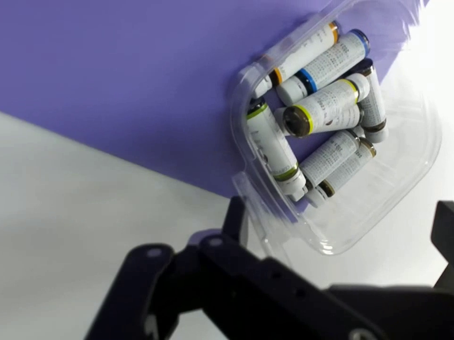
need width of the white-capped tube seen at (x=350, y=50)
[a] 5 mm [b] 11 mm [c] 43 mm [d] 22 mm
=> d
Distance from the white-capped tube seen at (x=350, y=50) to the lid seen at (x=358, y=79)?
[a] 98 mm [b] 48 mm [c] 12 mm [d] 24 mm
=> d
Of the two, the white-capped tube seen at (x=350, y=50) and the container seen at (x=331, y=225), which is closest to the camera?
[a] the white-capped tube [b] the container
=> a
